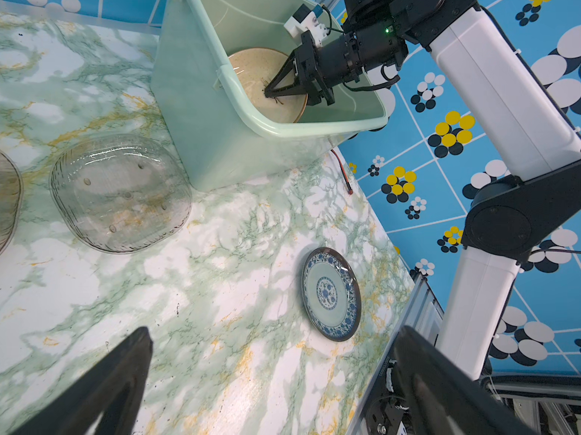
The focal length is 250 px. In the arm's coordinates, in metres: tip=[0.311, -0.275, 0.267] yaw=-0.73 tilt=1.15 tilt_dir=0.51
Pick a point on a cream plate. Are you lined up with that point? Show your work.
Cream plate: at (259, 73)
Where the gripper would land if lowered straight down: (130, 360)
Offset right in the picture ≈ 0.063 m
Offset up in the picture ≈ 0.369 m
Picture right, in the arm's axes = (cos(yaw), sin(yaw)) = (cos(-0.73), sin(-0.73)) = (0.745, -0.667)
Picture up, in the arm's axes = (-sin(yaw), cos(yaw)) = (0.667, 0.745)
Move = offset right × picture right + offset up × picture up = 0.063 × (0.745, -0.667) + 0.369 × (0.667, 0.745) = (0.293, 0.233) m
Goal = tip + move = (0.311, -0.275) + (0.293, 0.233) = (0.604, -0.042) m
Length of the move = √(0.293² + 0.233²) = 0.374 m
Lined up (within 0.02 m)? 0.374 ≥ 0.02, so no
